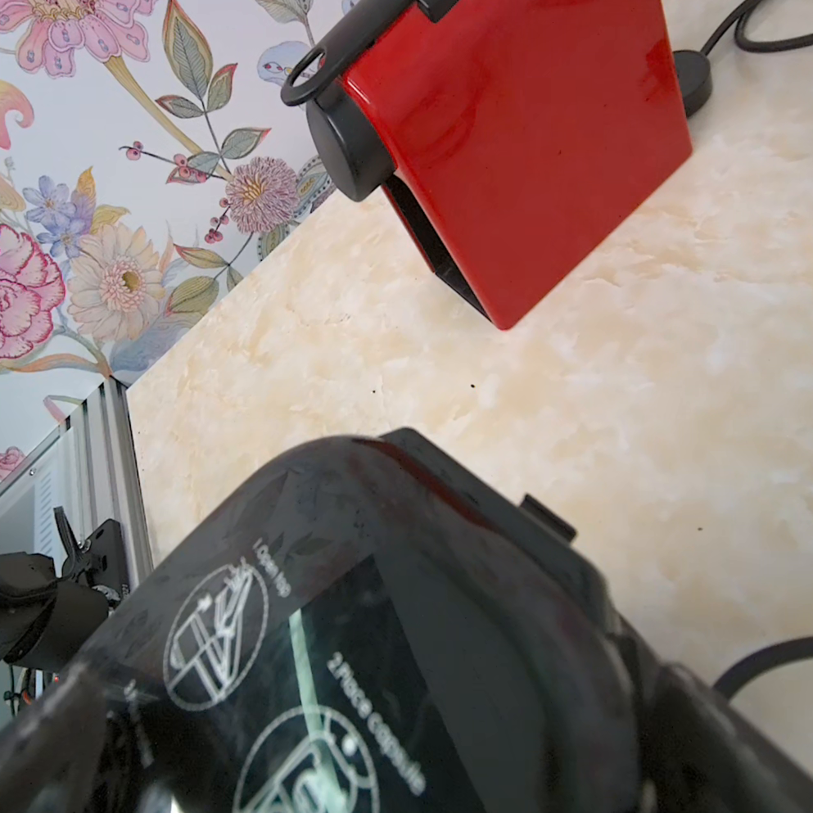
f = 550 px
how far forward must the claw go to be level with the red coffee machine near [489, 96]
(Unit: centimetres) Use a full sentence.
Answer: In the gripper's forward direction, the gap from the tips to the red coffee machine near [489, 96] measures 28.5 centimetres.
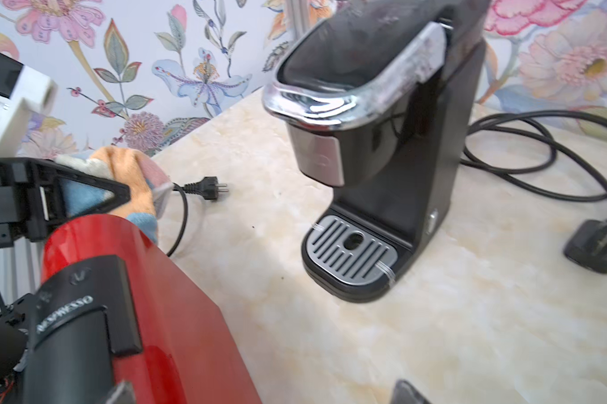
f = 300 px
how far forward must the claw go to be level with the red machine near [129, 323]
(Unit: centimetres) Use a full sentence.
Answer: In the gripper's forward direction, the gap from the tips to the red machine near [129, 323] measures 6.6 centimetres.
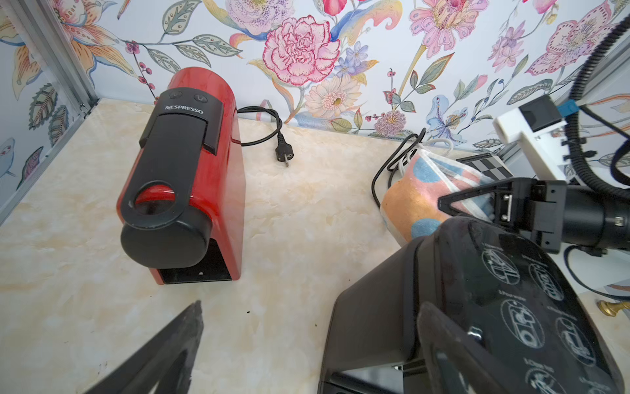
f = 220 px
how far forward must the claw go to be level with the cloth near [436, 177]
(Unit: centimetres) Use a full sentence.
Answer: In the gripper's forward direction, the gap from the tips to the cloth near [436, 177] measures 19.8 centimetres.
